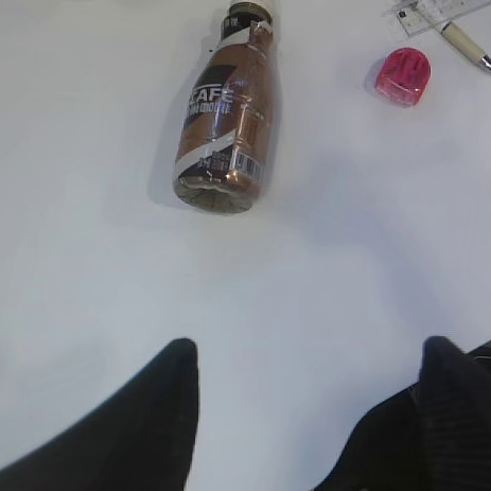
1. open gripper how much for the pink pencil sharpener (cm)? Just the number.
3.5
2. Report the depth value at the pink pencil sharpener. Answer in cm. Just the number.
39.5
